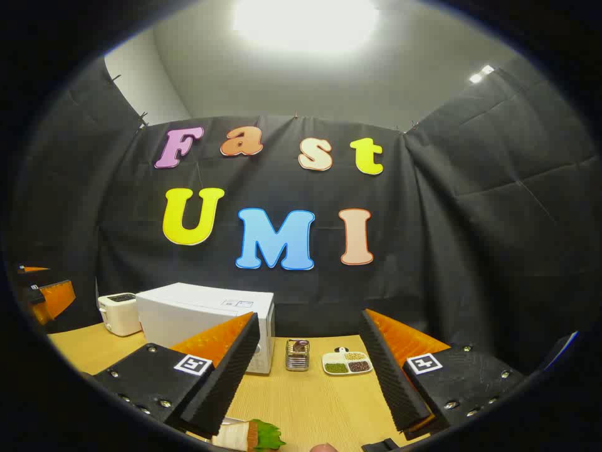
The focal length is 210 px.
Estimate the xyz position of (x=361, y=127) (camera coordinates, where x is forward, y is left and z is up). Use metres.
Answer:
(1.128, -0.386, 0.734)

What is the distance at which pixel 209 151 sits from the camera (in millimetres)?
978

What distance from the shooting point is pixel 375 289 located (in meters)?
0.88

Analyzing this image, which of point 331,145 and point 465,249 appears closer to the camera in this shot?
point 465,249

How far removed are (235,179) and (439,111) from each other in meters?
1.22

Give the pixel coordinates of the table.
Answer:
(315,401)

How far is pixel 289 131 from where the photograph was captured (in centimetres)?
106.1

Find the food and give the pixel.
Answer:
(249, 435)

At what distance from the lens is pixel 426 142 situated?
0.91m

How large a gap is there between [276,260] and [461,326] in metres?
0.92

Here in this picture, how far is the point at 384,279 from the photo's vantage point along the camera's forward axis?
0.89m

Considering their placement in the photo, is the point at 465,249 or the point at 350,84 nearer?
the point at 465,249

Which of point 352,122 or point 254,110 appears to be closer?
point 352,122

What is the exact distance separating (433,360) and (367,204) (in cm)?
99.0

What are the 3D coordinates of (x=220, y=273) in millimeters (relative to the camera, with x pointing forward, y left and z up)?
(843, 368, -241)

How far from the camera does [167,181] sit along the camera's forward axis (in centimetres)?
90.7

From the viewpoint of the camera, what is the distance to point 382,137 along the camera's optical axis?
1113 millimetres

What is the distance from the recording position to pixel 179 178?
92.0cm

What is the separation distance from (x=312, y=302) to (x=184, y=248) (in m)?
0.67

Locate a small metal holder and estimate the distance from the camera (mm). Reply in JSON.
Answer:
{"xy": [297, 355], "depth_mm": 481}
